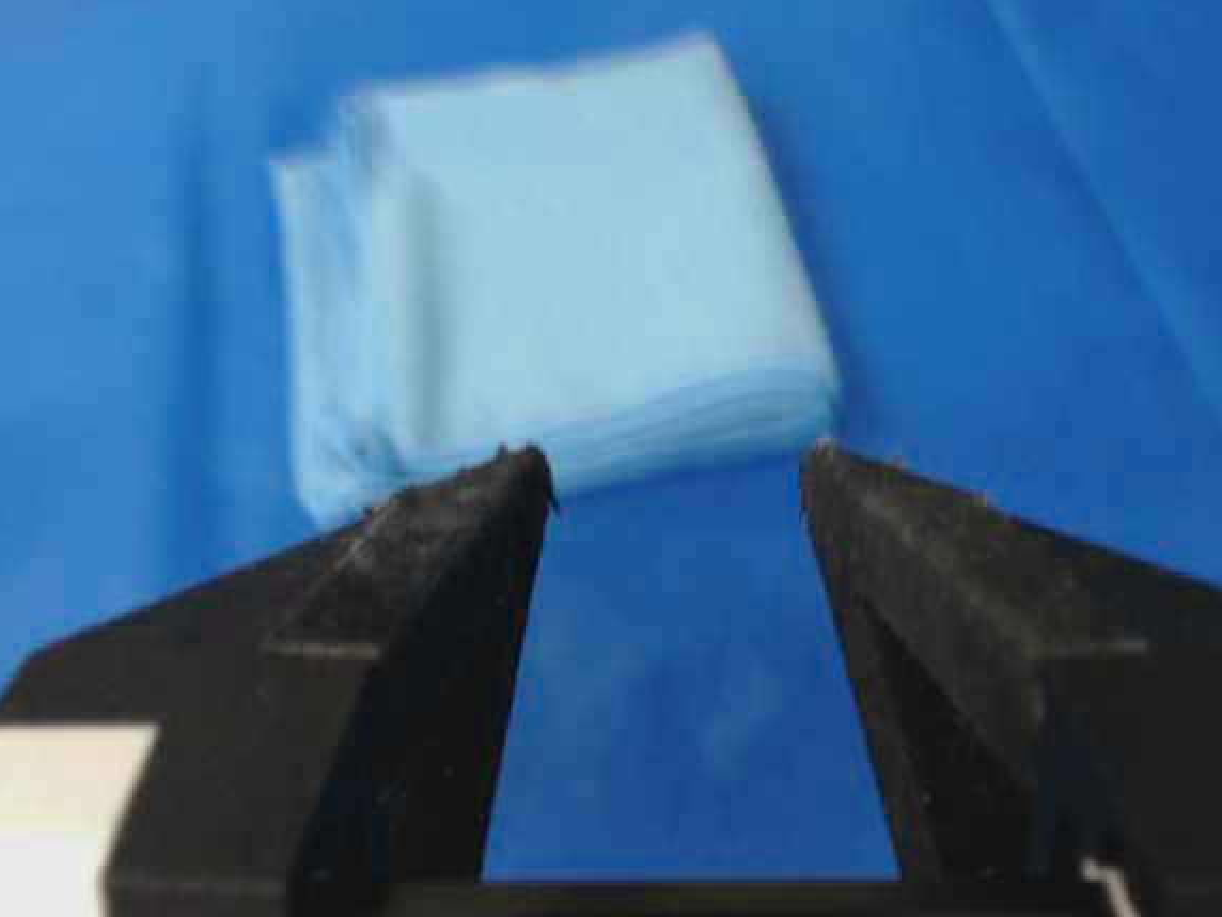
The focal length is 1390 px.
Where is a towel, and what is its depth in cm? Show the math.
Location: (550, 274)
Edge pixels: (288, 319), (792, 239)
Span in pixels = √((792 − 288)² + (319 − 239)²) = 510 px
Real span ≈ 14.9 cm
Distance from the camera = focal length × real span ÷ span in pixels = 1390 × 14.9 ÷ 510 = 40.6 cm
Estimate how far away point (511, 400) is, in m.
0.375
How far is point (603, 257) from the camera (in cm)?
40.8
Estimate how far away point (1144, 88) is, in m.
0.440
